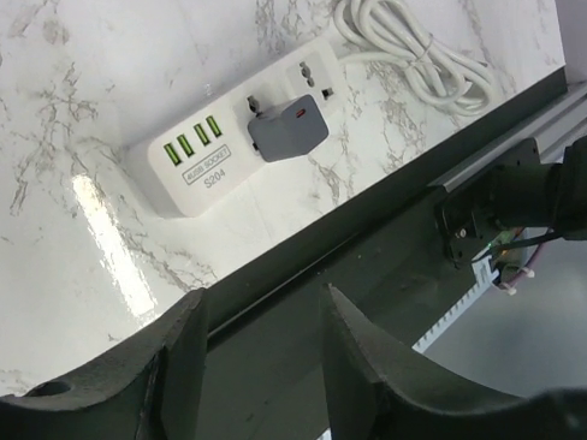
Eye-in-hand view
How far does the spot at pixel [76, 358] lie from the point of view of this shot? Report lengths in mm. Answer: 250
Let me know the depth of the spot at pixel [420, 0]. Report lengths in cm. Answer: 44.0
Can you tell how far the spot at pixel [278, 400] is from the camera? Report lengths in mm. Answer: 331
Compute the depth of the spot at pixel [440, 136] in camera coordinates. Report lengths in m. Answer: 0.460
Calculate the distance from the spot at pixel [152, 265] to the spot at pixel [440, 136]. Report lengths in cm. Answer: 30.8
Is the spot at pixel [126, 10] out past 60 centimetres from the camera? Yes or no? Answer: No.
